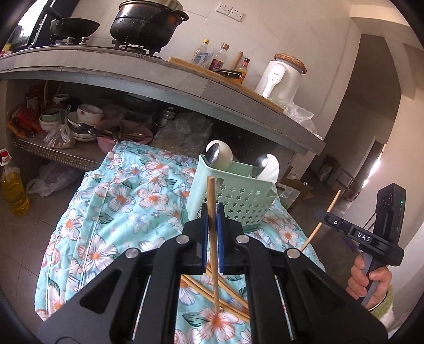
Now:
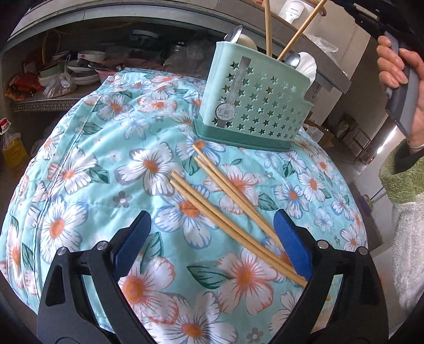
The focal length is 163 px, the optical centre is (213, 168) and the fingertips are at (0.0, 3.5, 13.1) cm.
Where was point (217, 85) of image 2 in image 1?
[198, 197]
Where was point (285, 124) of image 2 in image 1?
[252, 215]
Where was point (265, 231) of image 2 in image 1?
[230, 294]
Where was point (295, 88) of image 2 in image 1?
[259, 191]
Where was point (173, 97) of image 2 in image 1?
[165, 190]
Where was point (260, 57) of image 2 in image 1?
[231, 176]
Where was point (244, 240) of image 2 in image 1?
[216, 300]
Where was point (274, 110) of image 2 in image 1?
[242, 208]
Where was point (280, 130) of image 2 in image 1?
[247, 219]
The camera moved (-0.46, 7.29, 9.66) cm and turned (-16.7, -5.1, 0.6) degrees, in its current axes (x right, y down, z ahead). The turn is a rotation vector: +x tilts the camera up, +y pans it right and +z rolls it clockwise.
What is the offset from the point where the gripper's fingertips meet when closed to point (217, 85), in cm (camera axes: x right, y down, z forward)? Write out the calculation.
In image 1: (198, 197)
Lens distortion: too large to triangulate
Estimated depth ≈ 18.8 cm
Right of the camera ≈ 0.5 cm
Down from the camera ≈ -10.5 cm
From the fingertips = (right, down, depth) - fingertips = (0.5, -10.5, 18.8) - (0.0, 3.5, 13.1) = (0.5, -14.0, 5.7) cm
Between the fingers? no
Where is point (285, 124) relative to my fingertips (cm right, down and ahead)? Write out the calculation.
In image 1: (252, 215)
Lens distortion: too large to triangulate
Estimated depth ≈ 24.0 cm
Right of the camera ≈ 11.8 cm
Down from the camera ≈ -7.2 cm
From the fingertips = (right, down, depth) - fingertips = (11.8, -7.2, 24.0) - (0.0, 3.5, 13.1) = (11.8, -10.7, 10.9) cm
Between the fingers? no
